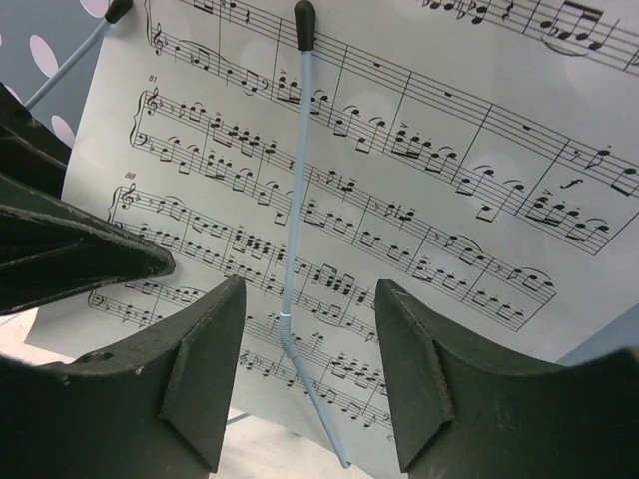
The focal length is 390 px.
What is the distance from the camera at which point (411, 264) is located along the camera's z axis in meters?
0.148

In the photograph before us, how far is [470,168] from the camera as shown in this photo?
0.121 m

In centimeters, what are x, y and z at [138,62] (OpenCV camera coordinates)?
(-7.3, -7.1, 15.8)

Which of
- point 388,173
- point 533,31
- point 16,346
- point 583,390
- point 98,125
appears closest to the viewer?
point 583,390

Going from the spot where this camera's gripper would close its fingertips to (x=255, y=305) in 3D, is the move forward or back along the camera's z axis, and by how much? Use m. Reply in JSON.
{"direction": "forward", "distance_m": 0.036}

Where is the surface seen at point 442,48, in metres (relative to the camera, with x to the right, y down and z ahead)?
(0.035, -0.053, 0.108)

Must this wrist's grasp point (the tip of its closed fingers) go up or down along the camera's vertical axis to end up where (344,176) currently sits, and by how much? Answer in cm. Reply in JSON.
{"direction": "up", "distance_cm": 4.1}

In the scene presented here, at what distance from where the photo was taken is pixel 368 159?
0.134 meters

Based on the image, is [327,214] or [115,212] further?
[115,212]

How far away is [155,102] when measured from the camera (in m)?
0.161

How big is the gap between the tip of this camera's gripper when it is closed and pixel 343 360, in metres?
0.049

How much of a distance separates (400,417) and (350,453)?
101 mm

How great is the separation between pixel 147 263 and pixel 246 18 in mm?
106

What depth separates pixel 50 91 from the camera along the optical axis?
20.9 centimetres

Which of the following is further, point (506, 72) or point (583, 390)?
point (506, 72)

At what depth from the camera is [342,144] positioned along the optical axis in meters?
0.136

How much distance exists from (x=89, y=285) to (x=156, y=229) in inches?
1.46

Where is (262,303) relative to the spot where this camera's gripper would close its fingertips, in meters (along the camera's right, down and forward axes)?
(-0.023, 0.012, 0.035)

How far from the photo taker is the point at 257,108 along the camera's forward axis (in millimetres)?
145

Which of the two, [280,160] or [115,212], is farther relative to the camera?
[115,212]

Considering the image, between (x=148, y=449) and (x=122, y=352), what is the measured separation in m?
0.019

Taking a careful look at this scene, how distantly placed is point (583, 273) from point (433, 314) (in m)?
0.055

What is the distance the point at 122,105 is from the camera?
0.165 metres

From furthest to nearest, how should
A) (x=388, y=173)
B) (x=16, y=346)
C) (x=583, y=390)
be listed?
(x=16, y=346), (x=388, y=173), (x=583, y=390)

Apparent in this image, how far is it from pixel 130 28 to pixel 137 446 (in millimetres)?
155

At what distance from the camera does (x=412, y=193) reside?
0.134 meters

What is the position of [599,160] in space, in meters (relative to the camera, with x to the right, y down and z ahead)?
(0.076, -0.021, 0.105)
